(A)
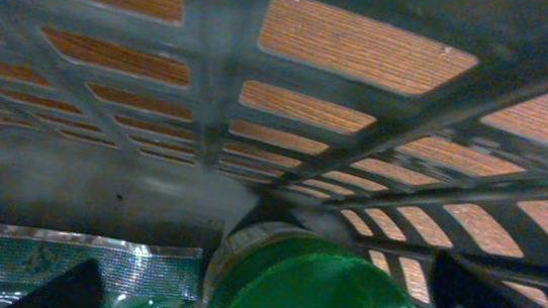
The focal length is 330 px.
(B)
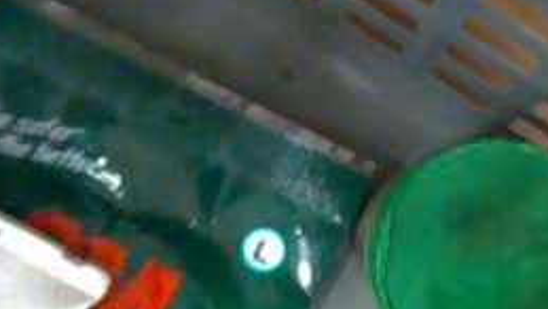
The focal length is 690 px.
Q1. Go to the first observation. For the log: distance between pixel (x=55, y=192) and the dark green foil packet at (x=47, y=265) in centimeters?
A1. 3.3 cm

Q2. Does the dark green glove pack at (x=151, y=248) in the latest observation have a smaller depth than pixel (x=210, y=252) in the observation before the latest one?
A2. no

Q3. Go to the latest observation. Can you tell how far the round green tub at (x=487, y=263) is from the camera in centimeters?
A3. 18.0 cm

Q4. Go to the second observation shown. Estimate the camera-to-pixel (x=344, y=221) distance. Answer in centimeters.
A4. 24.6 cm

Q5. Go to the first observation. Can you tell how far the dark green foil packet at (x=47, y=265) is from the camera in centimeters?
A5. 14.0 cm

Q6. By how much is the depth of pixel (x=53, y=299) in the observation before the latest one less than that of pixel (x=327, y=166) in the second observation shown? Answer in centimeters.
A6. 17.6 cm

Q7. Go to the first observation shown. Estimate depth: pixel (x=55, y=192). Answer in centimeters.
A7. 14.9 cm

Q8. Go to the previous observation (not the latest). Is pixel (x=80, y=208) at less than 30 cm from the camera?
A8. yes

